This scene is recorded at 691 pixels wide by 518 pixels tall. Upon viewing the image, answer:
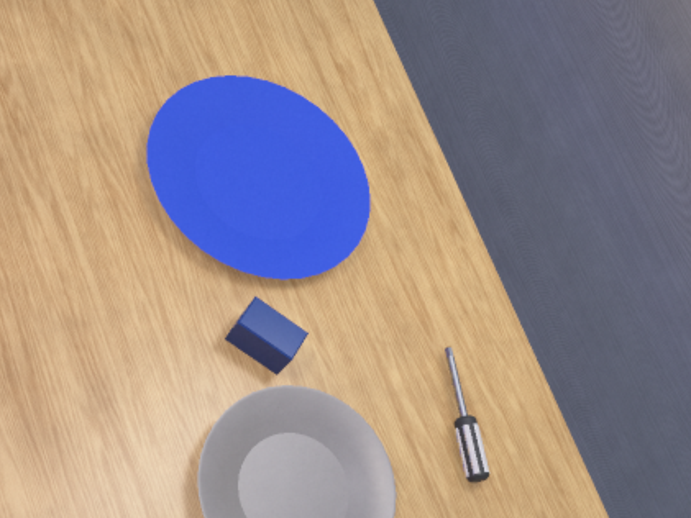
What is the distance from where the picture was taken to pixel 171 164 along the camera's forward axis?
2.887ft

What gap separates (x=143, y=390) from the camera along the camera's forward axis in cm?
77.7

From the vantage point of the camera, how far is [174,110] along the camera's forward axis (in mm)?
906

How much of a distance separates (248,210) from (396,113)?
24.2 centimetres

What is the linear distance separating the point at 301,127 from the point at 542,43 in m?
0.445

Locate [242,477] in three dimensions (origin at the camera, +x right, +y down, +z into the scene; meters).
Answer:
(-0.088, 0.185, 0.772)

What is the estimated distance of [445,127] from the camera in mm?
1449

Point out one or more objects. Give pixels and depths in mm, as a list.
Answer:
- screwdriver (466,431): 866 mm
- block (266,336): 804 mm
- plate (258,177): 925 mm

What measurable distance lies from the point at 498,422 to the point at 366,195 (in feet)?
0.876

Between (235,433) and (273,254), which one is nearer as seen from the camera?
(235,433)

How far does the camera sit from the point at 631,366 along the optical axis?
1.199m

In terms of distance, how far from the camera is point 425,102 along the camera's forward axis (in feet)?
4.860

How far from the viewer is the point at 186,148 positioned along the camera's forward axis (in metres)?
0.901

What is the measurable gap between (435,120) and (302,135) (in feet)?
1.771

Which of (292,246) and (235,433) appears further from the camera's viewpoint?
(292,246)

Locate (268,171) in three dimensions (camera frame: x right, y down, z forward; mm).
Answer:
(-76, -87, 934)

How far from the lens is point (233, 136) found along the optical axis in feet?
3.070
